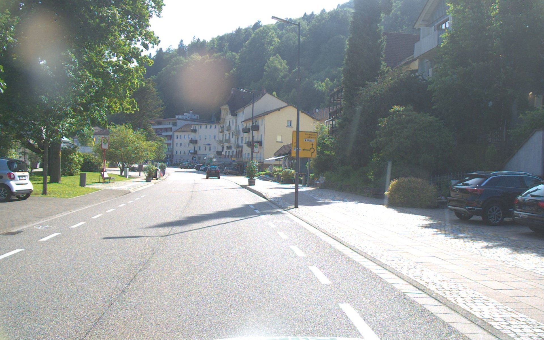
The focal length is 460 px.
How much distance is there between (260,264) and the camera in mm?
7454

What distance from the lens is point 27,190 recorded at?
1791cm

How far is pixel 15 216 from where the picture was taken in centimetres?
1334

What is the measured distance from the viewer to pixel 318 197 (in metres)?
23.3

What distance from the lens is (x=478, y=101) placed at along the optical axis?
24.2m

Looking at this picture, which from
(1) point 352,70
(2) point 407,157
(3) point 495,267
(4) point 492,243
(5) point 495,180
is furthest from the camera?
(1) point 352,70

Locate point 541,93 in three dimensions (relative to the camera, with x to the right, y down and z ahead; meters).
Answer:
(15.38, -4.07, 26.55)

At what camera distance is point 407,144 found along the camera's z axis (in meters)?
23.4

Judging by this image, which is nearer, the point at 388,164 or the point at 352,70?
the point at 388,164

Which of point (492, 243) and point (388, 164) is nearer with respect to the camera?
point (492, 243)

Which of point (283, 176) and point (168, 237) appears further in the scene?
point (283, 176)

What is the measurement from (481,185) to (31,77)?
60.1ft

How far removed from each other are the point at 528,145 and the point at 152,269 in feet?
55.3

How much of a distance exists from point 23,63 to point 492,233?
19.0 m

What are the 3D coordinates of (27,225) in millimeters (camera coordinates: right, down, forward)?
(-6562, 1454, 12032)

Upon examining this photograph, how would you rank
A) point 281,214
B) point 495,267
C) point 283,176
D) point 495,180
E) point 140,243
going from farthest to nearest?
point 283,176
point 281,214
point 495,180
point 140,243
point 495,267

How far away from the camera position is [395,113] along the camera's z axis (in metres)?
25.5

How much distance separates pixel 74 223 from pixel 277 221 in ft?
18.4

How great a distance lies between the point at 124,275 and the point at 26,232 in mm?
5612

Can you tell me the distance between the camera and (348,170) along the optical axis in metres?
31.7

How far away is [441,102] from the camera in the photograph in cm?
2586

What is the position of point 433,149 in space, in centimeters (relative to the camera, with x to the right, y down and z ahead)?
(816, -88, 2371)

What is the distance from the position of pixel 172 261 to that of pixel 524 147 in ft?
54.0
